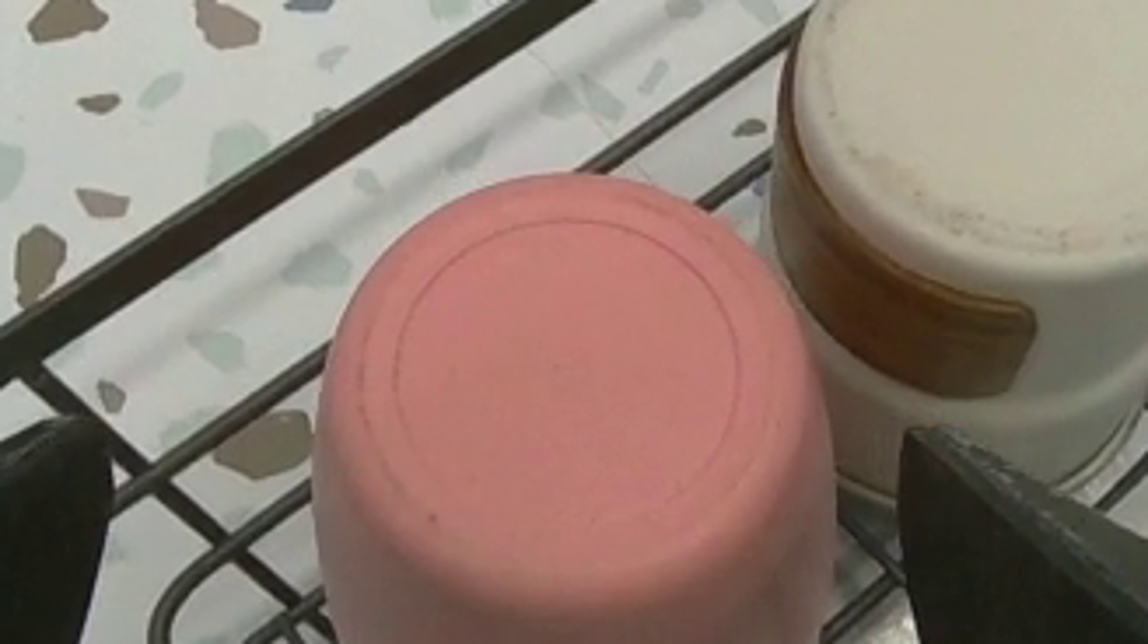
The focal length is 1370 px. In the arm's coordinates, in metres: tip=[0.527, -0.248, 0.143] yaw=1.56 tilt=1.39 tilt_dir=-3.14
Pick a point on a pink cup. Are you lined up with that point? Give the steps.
Pink cup: at (572, 453)
Spot straight below the gripper: (500, 460)
Gap right in the picture ≈ 0.008 m
Gap up in the picture ≈ -0.002 m
Picture right, in the arm's axes = (cos(yaw), sin(yaw)) = (cos(1.56), sin(1.56)) = (0.011, 1.000)
Picture up, in the arm's axes = (-sin(yaw), cos(yaw)) = (-1.000, 0.011)
Move = gap right × picture right + gap up × picture up = 0.008 × (0.011, 1.000) + (-0.002) × (-1.000, 0.011) = (0.002, 0.008) m
Target = tip + move = (0.527, -0.248) + (0.002, 0.008) = (0.529, -0.240) m
Distance to move = √(0.002² + 0.008²) = 0.008 m
Lined up (within 0.02 m)? 0.008 < 0.02, so yes
